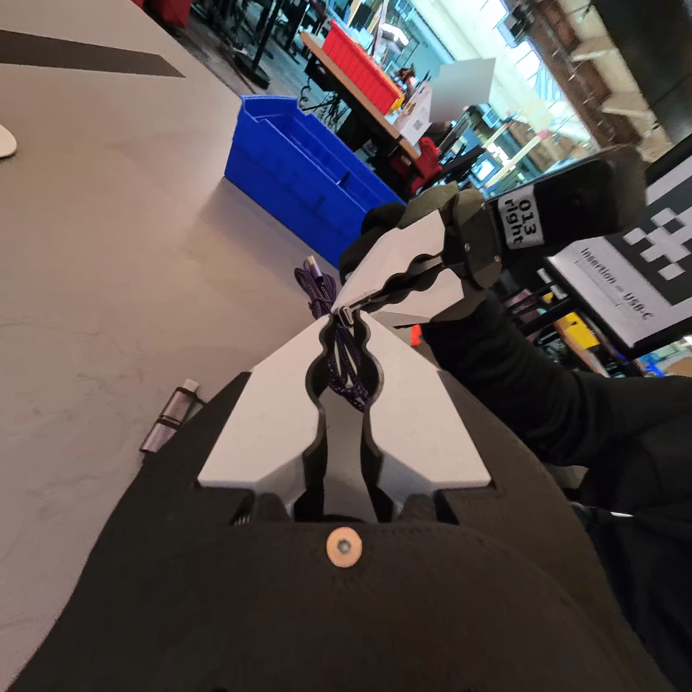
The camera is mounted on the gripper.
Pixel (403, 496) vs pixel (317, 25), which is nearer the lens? Out of pixel (403, 496) and pixel (317, 25), closest to the camera is pixel (403, 496).
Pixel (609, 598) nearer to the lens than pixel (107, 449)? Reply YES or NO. YES
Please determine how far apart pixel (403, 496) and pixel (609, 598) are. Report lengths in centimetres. The distance of pixel (403, 496) from pixel (609, 598) is about 3.6 centimeters.
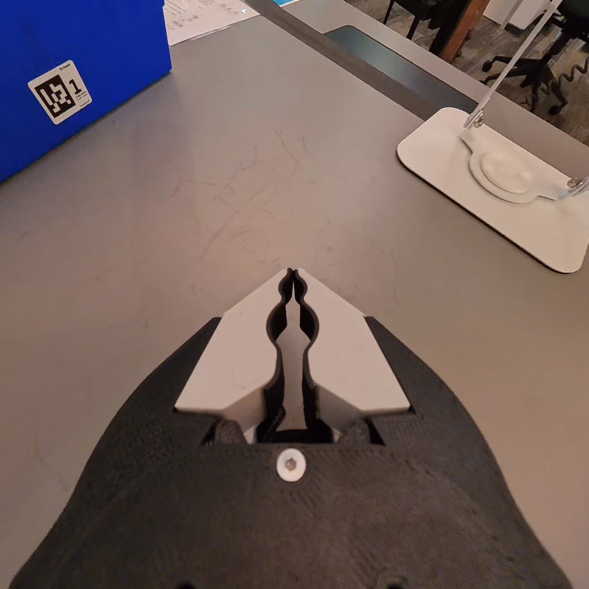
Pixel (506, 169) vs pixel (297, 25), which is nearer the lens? Out of pixel (506, 169) and pixel (297, 25), closest to the camera is pixel (506, 169).
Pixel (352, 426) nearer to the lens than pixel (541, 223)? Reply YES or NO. YES
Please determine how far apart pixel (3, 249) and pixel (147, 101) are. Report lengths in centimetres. The distance of pixel (3, 249) from pixel (147, 101) is about 19.2 centimeters.
